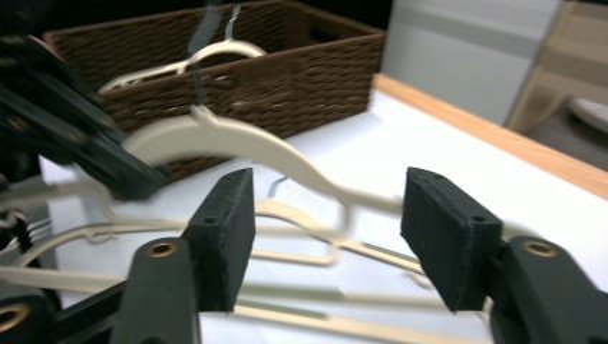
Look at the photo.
Prompt: please estimate depth for the spot at pixel (339,250)
Use m. Format: JSON
Response: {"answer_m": 0.290}

Prompt: the depth at the spot at pixel (575,240)? Use m. Format: JSON
Response: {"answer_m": 0.297}

Prompt: Determine whether the spot at pixel (581,115) or the spot at pixel (152,152) is closer to the camera. Format: JSON
Response: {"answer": "spot at pixel (152,152)"}

Prompt: Which of the spot at pixel (344,123) and the spot at pixel (263,192) is at the greater distance from the camera? Format: JSON
Response: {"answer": "spot at pixel (344,123)"}

Prompt: Guess how far the spot at pixel (311,304) is from the lens. Use m. Format: JSON
Response: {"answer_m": 0.250}

Prompt: Work out how far the spot at pixel (581,115) is from the spot at pixel (311,304). Use m. Format: JSON
Response: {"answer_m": 1.862}

Prompt: I need the actual distance from the spot at pixel (263,192) to the spot at pixel (339,250), not the on-screen one. Use m. Format: JSON
Response: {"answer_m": 0.113}

Prompt: Judging from the image, how far is the spot at pixel (344,123) from the spot at pixel (152,152)? Use m. Format: JSON
Response: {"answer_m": 0.335}

